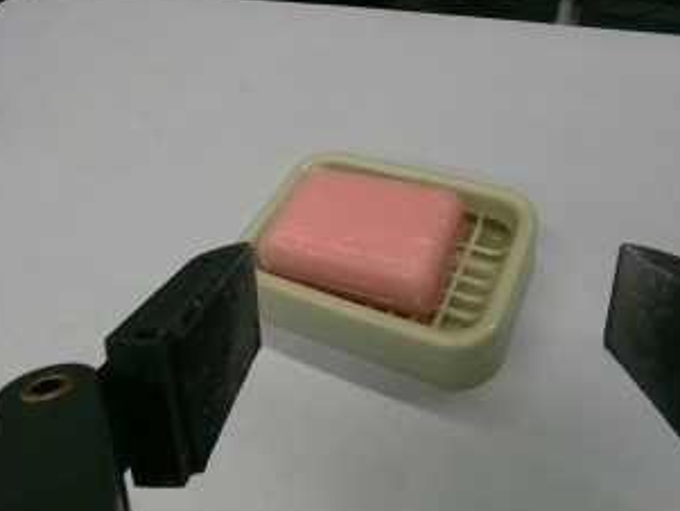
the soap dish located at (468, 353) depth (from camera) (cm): 17.6
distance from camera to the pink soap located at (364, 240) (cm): 19.4
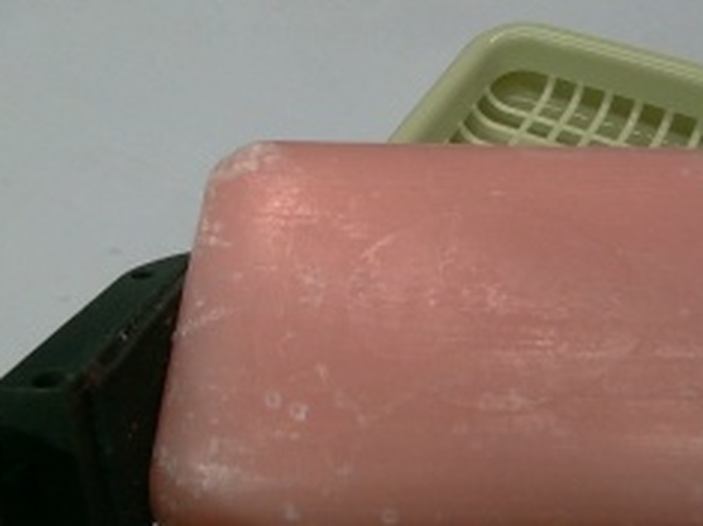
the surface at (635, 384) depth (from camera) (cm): 6.7
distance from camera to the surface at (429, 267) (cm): 7.6
